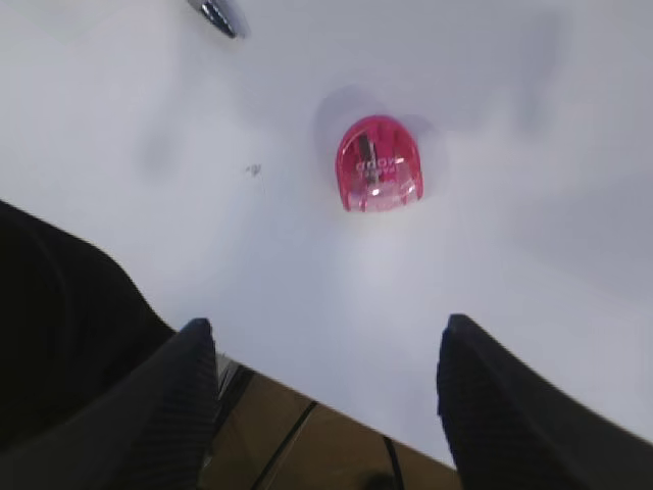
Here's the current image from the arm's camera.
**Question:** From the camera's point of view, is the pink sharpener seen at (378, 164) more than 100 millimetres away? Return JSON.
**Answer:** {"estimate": true}

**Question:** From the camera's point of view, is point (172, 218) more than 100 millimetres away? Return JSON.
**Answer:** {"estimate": true}

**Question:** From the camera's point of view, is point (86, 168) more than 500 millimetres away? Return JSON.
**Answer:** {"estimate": false}

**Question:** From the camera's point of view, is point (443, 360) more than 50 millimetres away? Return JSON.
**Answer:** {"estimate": true}

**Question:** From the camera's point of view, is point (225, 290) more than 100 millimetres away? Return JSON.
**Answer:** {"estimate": true}

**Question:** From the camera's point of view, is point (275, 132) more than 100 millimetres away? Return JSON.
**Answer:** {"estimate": true}

